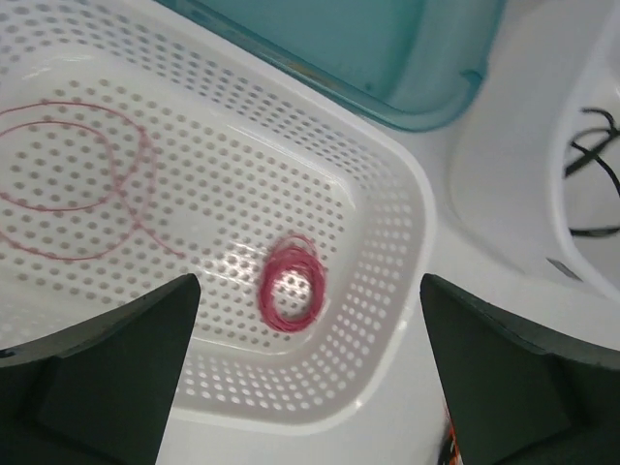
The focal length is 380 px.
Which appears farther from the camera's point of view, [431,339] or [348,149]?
[348,149]

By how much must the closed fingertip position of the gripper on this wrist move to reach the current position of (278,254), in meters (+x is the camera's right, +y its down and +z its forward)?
(-0.029, -0.003, 0.201)

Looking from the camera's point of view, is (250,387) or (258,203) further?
(258,203)

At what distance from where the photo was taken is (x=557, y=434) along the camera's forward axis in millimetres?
68

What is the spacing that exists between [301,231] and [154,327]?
0.847 feet

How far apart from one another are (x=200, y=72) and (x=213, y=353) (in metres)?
0.231

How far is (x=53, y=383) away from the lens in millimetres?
67

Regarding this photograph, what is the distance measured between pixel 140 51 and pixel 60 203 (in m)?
0.130

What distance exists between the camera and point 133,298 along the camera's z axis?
12.36 inches

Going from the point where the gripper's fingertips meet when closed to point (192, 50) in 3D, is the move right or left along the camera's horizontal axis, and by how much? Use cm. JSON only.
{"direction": "left", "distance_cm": 7.8}

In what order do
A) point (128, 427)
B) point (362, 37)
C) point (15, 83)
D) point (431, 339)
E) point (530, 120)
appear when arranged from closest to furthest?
point (128, 427)
point (431, 339)
point (15, 83)
point (530, 120)
point (362, 37)

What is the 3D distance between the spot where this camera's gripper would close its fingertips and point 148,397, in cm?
6.8

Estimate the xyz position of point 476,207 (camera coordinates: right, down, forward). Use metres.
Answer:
(0.165, -0.031, 0.381)

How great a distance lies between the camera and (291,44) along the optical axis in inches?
13.57

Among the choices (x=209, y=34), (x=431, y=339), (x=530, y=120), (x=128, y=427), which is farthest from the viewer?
(x=530, y=120)

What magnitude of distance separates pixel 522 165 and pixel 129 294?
0.340 meters

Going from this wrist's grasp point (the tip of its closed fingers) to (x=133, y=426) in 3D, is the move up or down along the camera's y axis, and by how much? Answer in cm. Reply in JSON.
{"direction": "down", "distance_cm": 3.1}

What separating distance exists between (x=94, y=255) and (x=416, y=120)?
28.1 centimetres

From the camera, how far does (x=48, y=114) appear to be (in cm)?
28.0

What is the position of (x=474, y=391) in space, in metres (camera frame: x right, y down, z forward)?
(0.044, 0.041, 0.102)

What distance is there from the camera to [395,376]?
16.53 inches

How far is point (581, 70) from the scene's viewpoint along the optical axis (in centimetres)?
27.7

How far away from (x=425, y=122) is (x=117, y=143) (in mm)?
250

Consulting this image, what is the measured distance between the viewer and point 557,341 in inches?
3.20

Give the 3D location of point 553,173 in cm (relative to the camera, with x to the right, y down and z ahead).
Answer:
(17.7, -4.7, 27.7)

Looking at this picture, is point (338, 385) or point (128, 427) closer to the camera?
point (128, 427)

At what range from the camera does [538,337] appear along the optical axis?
0.084 meters
